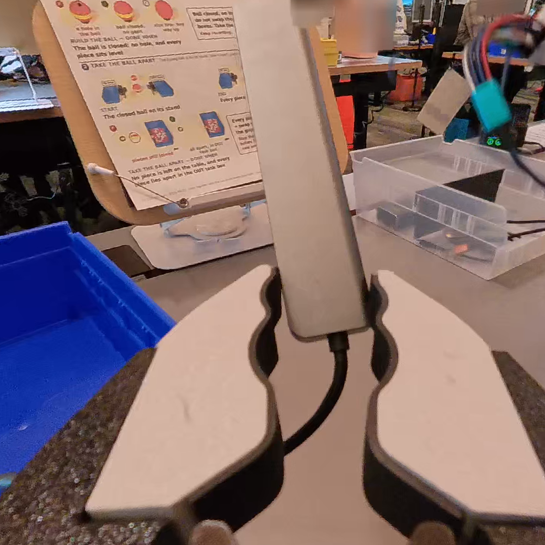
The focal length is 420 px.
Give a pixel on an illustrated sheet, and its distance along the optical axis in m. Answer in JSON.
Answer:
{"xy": [143, 24], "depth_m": 0.499}

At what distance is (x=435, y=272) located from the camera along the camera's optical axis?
1.758 ft

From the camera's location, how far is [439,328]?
9.4 centimetres

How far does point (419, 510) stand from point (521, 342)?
41.6 cm

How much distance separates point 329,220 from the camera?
0.14 metres

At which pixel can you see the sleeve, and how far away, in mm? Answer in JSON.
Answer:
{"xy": [490, 108], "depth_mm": 242}

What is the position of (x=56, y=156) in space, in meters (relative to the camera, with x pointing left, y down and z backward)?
(0.838, -0.451, -1.857)

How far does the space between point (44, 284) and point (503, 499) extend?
0.48 metres

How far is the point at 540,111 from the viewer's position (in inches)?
152.09

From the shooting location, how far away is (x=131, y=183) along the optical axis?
0.47 metres

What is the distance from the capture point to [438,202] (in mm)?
534

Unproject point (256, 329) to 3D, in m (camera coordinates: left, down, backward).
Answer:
(0.003, 0.014, -0.099)

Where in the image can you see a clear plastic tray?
(465, 208)

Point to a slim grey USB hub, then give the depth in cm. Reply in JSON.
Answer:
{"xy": [300, 153], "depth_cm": 15.1}

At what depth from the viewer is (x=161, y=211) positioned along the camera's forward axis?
0.49m

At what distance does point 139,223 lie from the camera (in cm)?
48.2
